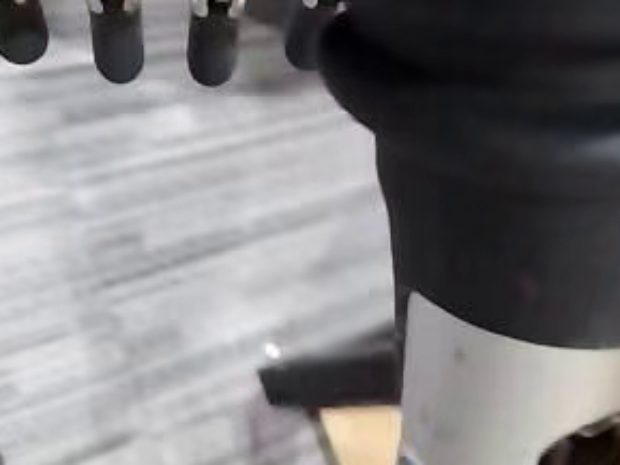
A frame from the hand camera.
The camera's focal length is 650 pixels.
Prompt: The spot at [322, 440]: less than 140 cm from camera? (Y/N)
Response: Y

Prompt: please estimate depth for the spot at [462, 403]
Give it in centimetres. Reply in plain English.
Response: The estimated depth of the spot at [462, 403] from the camera is 8.6 cm.

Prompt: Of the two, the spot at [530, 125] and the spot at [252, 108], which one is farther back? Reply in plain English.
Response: Looking at the spot at [530, 125] and the spot at [252, 108], the one further back is the spot at [252, 108].

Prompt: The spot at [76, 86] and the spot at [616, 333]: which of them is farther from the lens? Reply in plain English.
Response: Between the spot at [76, 86] and the spot at [616, 333], the object deeper in the scene is the spot at [76, 86].

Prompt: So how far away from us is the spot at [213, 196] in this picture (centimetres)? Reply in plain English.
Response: The spot at [213, 196] lies at roughly 73.3 cm from the camera.

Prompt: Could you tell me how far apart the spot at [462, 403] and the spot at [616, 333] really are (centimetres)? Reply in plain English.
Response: The vector from the spot at [462, 403] to the spot at [616, 333] has a length of 2.0 cm.

